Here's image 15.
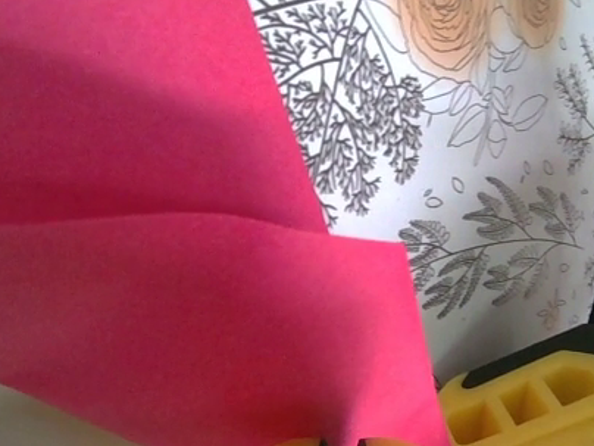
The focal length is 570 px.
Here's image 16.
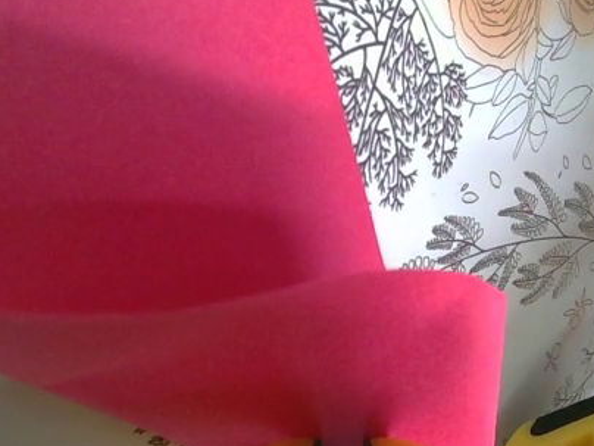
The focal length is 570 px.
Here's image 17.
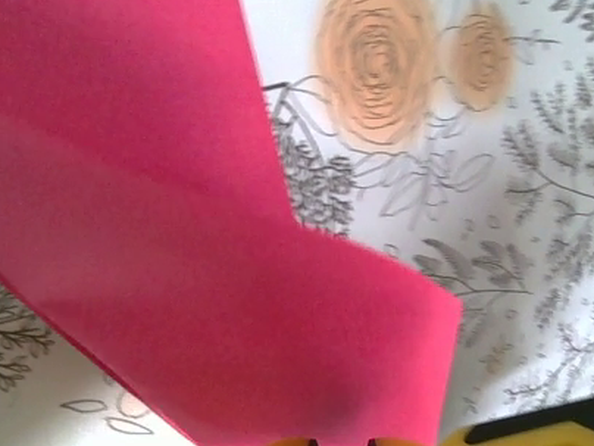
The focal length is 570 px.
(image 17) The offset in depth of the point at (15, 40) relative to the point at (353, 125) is -6.2 cm.
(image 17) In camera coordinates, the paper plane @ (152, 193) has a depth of 8.2 cm.
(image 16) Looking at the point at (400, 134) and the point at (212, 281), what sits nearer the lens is the point at (212, 281).
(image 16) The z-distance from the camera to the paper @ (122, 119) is 7.1 cm.
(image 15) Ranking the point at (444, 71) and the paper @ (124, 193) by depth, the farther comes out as the point at (444, 71).
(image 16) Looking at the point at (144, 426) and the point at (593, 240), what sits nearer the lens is the point at (144, 426).
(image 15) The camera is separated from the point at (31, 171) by 6.7 cm.
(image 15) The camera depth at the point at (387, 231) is 12.5 cm.
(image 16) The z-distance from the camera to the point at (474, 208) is 12.9 cm.
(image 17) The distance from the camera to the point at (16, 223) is 7.8 cm.
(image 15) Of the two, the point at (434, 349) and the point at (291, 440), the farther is the point at (434, 349).
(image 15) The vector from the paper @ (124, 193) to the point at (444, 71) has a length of 8.8 cm.
